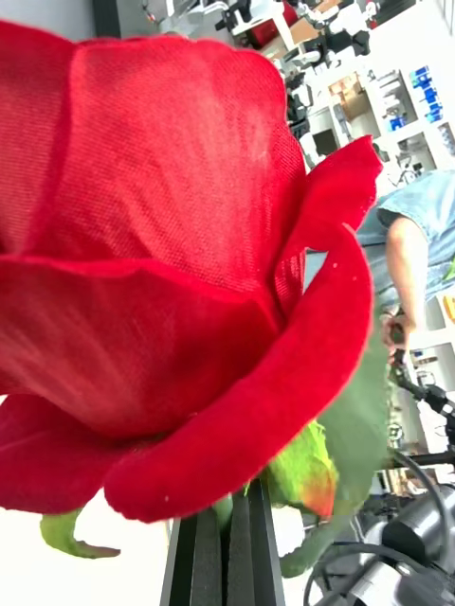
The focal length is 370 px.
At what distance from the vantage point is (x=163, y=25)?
7.658 ft

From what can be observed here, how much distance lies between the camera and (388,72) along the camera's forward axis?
18.107 ft

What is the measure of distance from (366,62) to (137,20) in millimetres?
4786

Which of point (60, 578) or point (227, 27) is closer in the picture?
point (60, 578)

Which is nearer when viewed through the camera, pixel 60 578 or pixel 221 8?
pixel 60 578

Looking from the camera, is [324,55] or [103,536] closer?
[103,536]

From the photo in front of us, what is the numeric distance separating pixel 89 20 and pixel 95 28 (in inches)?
1.92

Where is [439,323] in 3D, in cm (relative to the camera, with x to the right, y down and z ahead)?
(279.8, 26.3, 483.2)

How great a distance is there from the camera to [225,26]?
2.12 meters

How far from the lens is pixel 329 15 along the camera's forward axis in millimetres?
3211

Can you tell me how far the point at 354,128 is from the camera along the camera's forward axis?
617.8cm

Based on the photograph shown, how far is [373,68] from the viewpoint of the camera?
223.59 inches

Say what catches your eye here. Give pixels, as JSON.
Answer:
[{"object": "red flower", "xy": [160, 284]}]

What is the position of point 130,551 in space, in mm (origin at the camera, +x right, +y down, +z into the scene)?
(-131, 342, 505)

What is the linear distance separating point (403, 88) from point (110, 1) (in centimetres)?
494.7

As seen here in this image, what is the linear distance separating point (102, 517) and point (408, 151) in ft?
20.48

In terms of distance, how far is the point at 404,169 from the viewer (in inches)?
214.06

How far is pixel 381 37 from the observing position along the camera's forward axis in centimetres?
559.2
